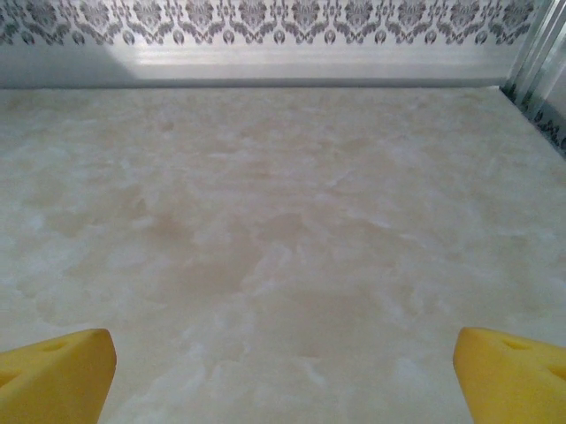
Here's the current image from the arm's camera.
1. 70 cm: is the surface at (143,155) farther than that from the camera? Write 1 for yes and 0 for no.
0
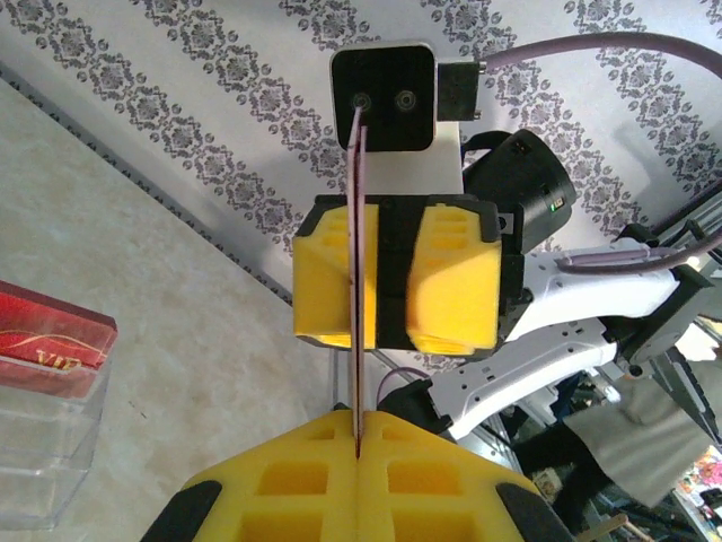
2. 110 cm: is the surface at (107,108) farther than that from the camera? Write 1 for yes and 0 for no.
0
